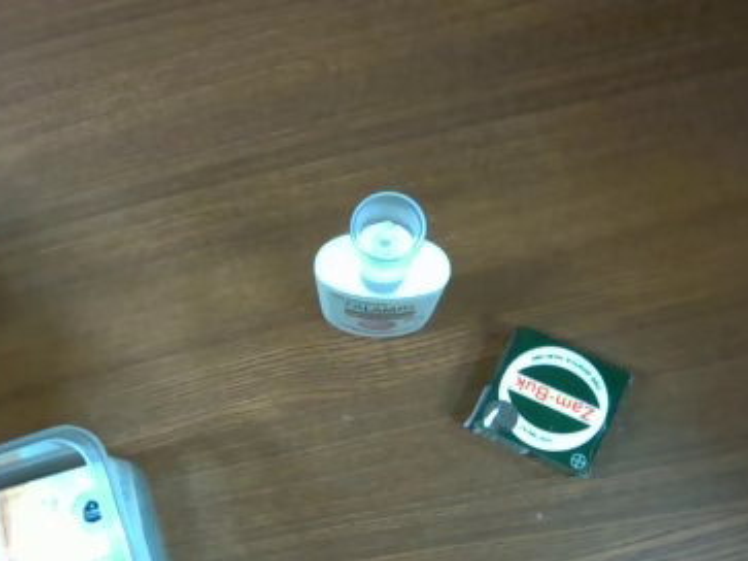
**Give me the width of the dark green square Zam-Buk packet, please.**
62 millimeters

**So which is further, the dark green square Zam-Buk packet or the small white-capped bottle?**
The dark green square Zam-Buk packet

